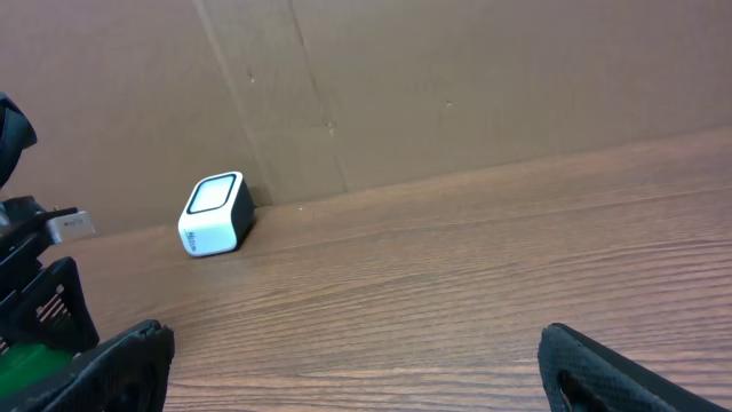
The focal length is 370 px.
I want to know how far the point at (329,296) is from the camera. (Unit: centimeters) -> I'd say 41.0 cm.
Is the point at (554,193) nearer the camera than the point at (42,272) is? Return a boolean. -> False
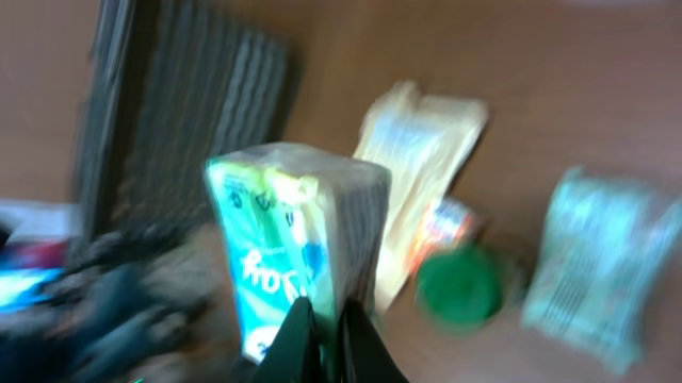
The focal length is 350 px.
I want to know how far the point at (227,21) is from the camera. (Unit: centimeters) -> I'd say 47.9 cm.
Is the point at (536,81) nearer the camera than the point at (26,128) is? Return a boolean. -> True
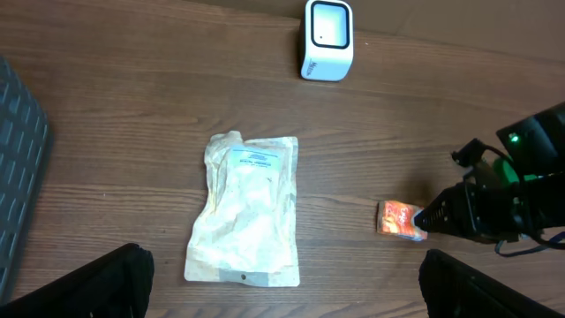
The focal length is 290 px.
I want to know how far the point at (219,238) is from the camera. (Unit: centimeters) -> I'd say 38.8 cm.
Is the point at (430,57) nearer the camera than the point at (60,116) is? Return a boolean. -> False
